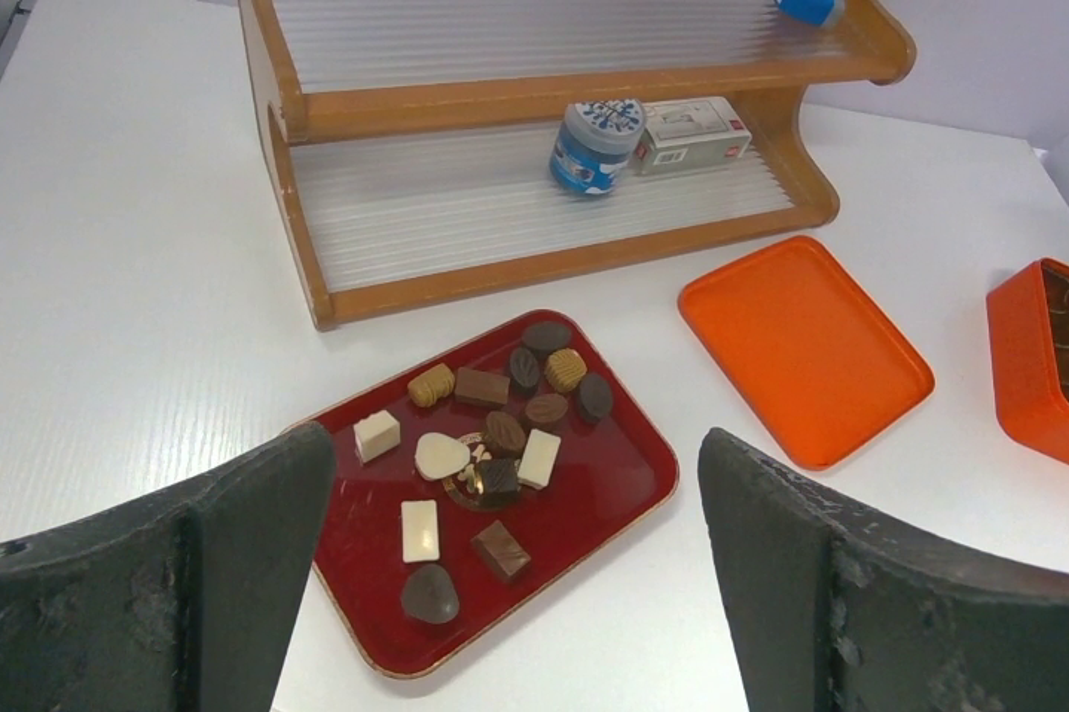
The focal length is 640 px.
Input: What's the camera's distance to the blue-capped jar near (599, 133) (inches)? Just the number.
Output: 19.7
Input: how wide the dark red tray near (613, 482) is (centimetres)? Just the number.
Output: 16.8
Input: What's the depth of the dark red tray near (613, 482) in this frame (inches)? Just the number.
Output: 17.5
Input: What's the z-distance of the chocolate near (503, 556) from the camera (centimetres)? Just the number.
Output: 39.0
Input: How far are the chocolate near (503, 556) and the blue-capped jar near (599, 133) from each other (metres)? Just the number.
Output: 0.324
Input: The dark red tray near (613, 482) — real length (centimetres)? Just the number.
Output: 24.0
